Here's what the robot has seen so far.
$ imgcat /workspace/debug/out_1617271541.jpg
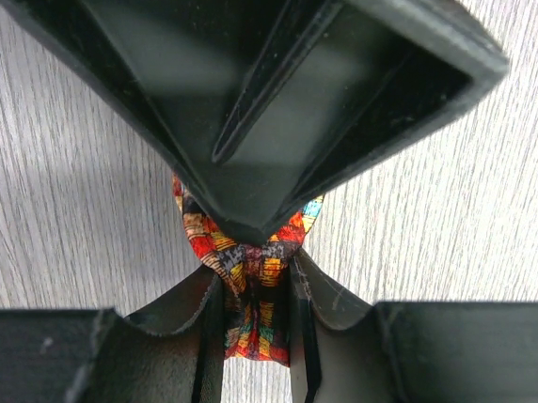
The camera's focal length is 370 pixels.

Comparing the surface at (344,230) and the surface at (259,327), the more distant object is the surface at (344,230).
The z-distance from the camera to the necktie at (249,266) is 11.2 cm.
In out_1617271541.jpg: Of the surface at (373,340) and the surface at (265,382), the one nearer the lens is the surface at (373,340).
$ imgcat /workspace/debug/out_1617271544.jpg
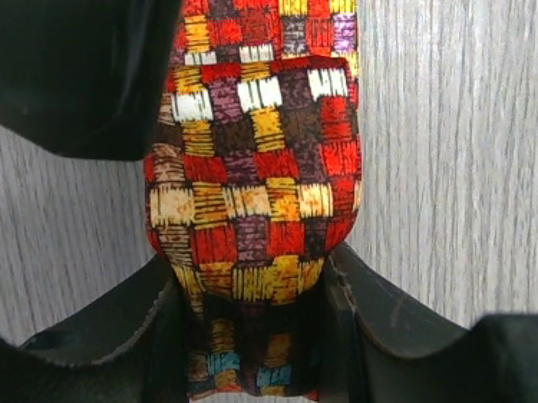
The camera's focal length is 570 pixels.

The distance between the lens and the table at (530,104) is 14.6 cm.
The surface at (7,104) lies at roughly 6.0 cm from the camera.
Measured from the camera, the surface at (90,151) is 7.0 cm away.
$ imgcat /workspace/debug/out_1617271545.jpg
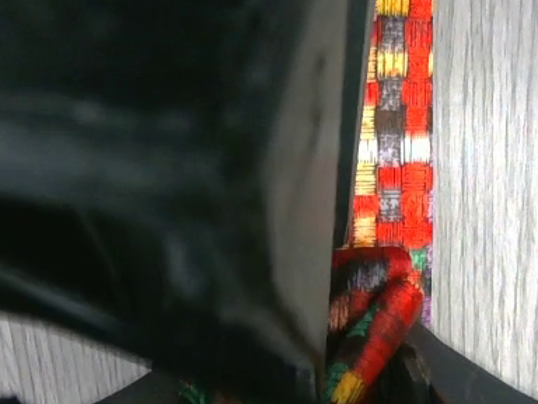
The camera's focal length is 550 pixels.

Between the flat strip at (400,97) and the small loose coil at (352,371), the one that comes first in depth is the small loose coil.
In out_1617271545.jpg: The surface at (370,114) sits 12.6 cm from the camera.
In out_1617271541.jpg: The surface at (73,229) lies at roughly 14.3 cm from the camera.
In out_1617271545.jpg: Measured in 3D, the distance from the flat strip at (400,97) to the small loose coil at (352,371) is 6.2 cm.
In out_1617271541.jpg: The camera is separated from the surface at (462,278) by 17.4 cm.
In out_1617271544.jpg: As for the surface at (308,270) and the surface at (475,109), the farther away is the surface at (475,109).
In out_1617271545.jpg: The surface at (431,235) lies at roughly 13.1 cm from the camera.
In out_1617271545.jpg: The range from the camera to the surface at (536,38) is 12.2 cm.
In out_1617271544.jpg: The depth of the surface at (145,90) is 6.1 cm.
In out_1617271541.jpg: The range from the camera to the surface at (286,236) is 11.6 cm.
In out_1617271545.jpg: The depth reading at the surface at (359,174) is 12.9 cm.
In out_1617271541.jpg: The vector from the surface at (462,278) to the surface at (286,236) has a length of 10.7 cm.
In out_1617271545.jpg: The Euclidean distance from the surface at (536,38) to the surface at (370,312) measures 7.4 cm.
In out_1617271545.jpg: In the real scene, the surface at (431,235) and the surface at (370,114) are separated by 3.3 cm, point to point.
